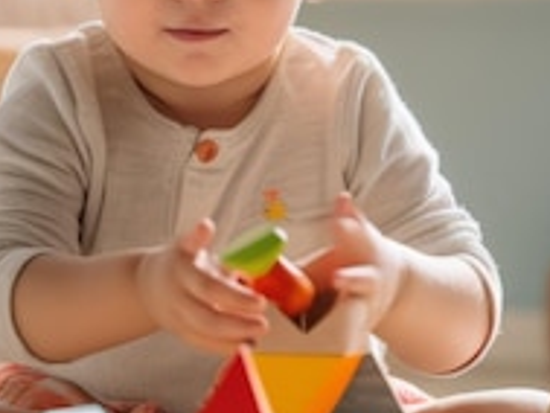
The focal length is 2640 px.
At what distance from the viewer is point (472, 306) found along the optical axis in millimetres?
1601

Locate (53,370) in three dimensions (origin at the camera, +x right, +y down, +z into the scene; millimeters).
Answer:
(-144, 107, 1719)

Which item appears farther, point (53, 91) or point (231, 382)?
point (53, 91)

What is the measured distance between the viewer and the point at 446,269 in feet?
5.18

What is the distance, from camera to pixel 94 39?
1.75 m

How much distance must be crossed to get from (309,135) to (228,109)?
6cm

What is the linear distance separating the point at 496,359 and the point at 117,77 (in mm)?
1627

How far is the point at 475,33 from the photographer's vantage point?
3339 millimetres

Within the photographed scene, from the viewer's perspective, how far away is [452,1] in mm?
3350

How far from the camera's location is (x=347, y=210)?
4.65ft

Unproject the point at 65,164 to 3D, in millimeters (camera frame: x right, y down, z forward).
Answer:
(-133, -27, 1673)

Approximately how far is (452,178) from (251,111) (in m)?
1.66

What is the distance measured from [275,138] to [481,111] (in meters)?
1.66

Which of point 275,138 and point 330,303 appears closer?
point 330,303

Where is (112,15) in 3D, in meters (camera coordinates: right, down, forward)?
(-0.10, -0.12, 1.64)

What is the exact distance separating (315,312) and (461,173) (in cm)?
194

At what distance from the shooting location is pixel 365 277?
1.40m

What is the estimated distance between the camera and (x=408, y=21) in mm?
3352

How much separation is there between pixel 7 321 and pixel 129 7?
21 centimetres

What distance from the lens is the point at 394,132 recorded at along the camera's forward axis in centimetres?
172
